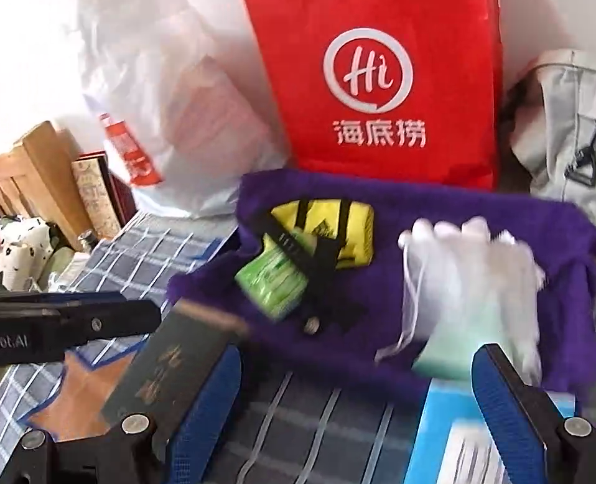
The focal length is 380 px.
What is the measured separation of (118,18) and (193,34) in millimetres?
88

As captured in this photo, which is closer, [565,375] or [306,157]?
[565,375]

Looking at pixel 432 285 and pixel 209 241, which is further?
pixel 209 241

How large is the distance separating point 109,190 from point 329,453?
789 millimetres

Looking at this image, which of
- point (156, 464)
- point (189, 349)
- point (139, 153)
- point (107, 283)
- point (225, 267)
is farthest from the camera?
point (107, 283)

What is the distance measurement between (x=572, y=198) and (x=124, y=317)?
366 mm

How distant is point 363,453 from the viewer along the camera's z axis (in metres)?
0.231

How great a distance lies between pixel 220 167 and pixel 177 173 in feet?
0.163

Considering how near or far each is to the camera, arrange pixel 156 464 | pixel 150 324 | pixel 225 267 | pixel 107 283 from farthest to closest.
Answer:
1. pixel 107 283
2. pixel 225 267
3. pixel 150 324
4. pixel 156 464

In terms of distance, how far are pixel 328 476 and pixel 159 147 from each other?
0.348 metres

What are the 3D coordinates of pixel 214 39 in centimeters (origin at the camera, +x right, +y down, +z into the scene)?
(-12.8, -28.6, 48.5)

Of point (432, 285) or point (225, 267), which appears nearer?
point (432, 285)

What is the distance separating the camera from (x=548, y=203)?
0.987 feet

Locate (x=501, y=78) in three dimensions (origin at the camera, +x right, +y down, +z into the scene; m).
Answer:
(0.203, -0.172, 0.328)

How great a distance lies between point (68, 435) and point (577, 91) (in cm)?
57.3

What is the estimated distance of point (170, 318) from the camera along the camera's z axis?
0.292m

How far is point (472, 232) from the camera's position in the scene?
0.955 ft

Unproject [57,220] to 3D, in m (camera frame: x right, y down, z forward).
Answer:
(-0.668, -0.060, 0.906)

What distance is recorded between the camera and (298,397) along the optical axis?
278mm

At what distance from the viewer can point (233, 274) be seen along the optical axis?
37.1 cm

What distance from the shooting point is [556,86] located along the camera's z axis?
260mm

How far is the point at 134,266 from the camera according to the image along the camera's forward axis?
460mm

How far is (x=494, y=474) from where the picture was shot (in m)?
0.148
